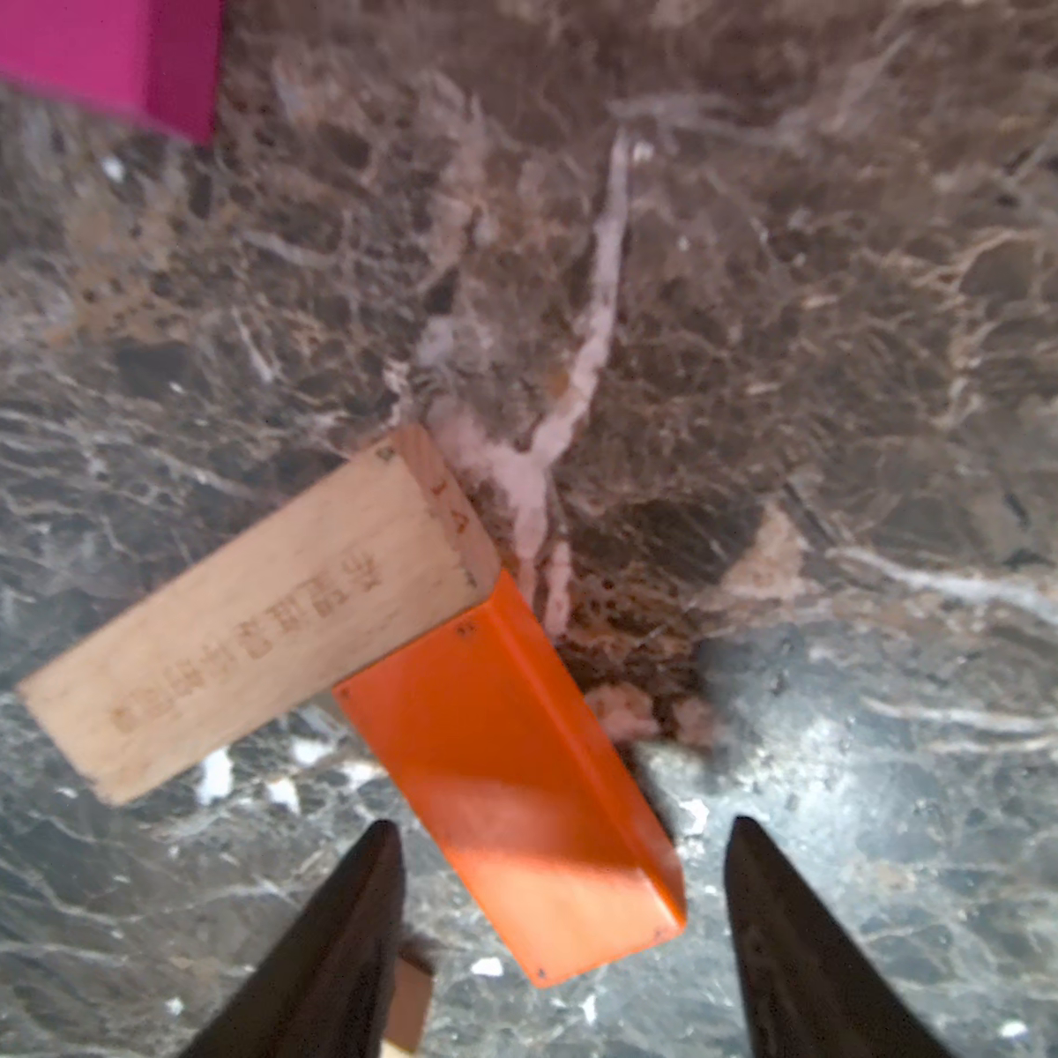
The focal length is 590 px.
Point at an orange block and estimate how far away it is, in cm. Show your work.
Location: (468, 711)
Opposite edges: (422, 637), (634, 951)
Apparent span = sqrt((634 - 422)^2 + (951 - 637)^2) = 379 px
True span ≈ 6.0 cm
Distance from the camera = focal length * true span / apparent span = 590 * 6.0 / 379 = 9.3 cm
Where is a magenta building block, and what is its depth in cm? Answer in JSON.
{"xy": [127, 56], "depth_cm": 6.9}
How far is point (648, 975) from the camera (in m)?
0.116
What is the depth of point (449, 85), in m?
0.080
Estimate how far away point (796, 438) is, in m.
0.088
